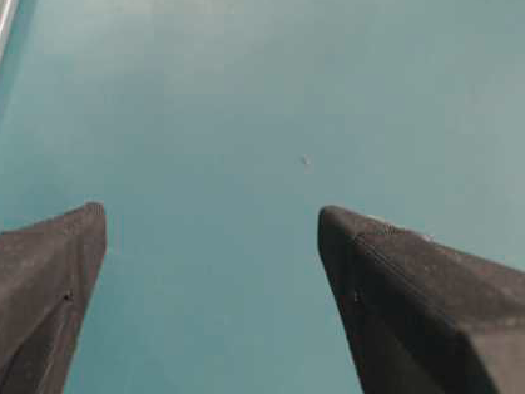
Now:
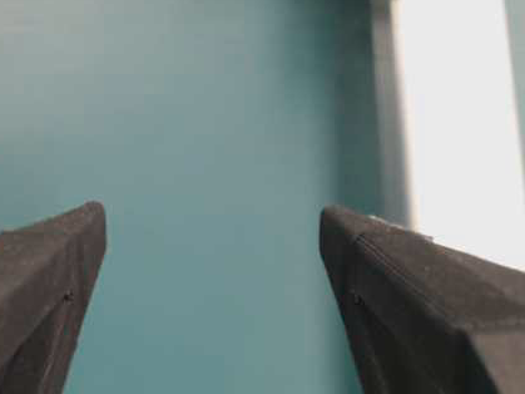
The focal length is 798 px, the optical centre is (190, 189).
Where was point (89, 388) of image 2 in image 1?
hidden
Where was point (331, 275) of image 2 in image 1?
on the gripper
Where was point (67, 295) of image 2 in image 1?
on the gripper
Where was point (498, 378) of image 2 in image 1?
on the gripper
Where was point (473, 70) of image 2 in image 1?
out of view
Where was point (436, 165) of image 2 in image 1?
out of view
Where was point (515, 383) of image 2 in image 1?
on the gripper
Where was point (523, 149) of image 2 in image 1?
out of view
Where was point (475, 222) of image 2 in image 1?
out of view
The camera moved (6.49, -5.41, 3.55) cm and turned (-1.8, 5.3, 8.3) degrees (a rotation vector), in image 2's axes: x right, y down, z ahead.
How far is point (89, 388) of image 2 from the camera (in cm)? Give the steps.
Same point in image 1: hidden, so can't triangulate
Estimated depth ≈ 24.5 cm
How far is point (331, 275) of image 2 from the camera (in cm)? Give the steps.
Same point in image 1: it moves with the camera, so can't triangulate
Estimated depth ≈ 15.6 cm
